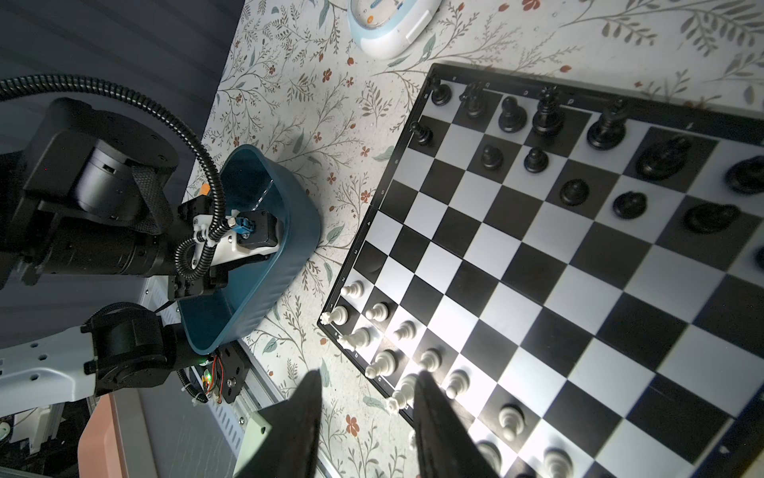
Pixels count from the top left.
- Do I correct left or right to get aligned with the clock?
- Right, I think.
- Left or right of the claw is the black pawn at <630, 204>?
- From what I can see, right.
- What's the distance from the claw tips to the board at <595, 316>?
- 17.1 cm away.
